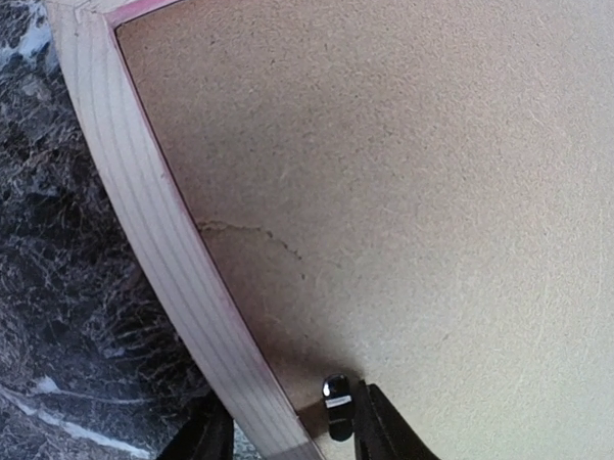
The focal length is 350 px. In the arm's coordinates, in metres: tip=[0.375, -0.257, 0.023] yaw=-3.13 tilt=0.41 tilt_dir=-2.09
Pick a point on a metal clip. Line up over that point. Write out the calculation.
Metal clip: at (337, 405)
Spot straight below the gripper: (289, 393)
Gap right in the image ≈ 0.014 m
Gap up in the image ≈ -0.005 m
Image right, in the arm's axes = (cos(yaw), sin(yaw)) = (cos(-3.13), sin(-3.13)) = (-1.000, -0.012)
Image up, in the arm's axes = (-sin(yaw), cos(yaw)) = (0.012, -1.000)
Move = gap right × image right + gap up × image up = 0.014 × (-1.000, -0.012) + (-0.005) × (0.012, -1.000) = (-0.014, 0.005) m
Target = tip + move = (0.375, -0.257) + (-0.014, 0.005) = (0.361, -0.252) m
Distance to move = √((-0.014)² + 0.005²) = 0.015 m
Lined up before moving (within 0.02 m)? 0.015 < 0.02, so yes
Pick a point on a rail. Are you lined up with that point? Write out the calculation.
Rail: at (142, 195)
Spot straight below the gripper: (289, 393)
Gap right in the image ≈ -0.038 m
Gap up in the image ≈ 0.060 m
Image right, in the arm's axes = (cos(yaw), sin(yaw)) = (cos(-3.13), sin(-3.13)) = (-1.000, -0.012)
Image up, in the arm's axes = (-sin(yaw), cos(yaw)) = (0.012, -1.000)
Move = gap right × image right + gap up × image up = -0.038 × (-1.000, -0.012) + 0.060 × (0.012, -1.000) = (0.039, -0.060) m
Target = tip + move = (0.375, -0.257) + (0.039, -0.060) = (0.414, -0.317) m
Distance to move = √(0.039² + (-0.060)²) = 0.072 m
Lined up (within 0.02 m)? 0.072 ≥ 0.02, so no
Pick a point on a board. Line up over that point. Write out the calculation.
Board: at (395, 175)
Spot straight below the gripper: (289, 393)
Gap right in the image ≈ 0.032 m
Gap up in the image ≈ 0.065 m
Image right, in the arm's axes = (cos(yaw), sin(yaw)) = (cos(-3.13), sin(-3.13)) = (-1.000, -0.012)
Image up, in the arm's axes = (-sin(yaw), cos(yaw)) = (0.012, -1.000)
Move = gap right × image right + gap up × image up = 0.032 × (-1.000, -0.012) + 0.065 × (0.012, -1.000) = (-0.031, -0.065) m
Target = tip + move = (0.375, -0.257) + (-0.031, -0.065) = (0.344, -0.322) m
Distance to move = √((-0.031)² + (-0.065)²) = 0.072 m
Lined up before moving (within 0.02 m)? 0.072 ≥ 0.02, so no
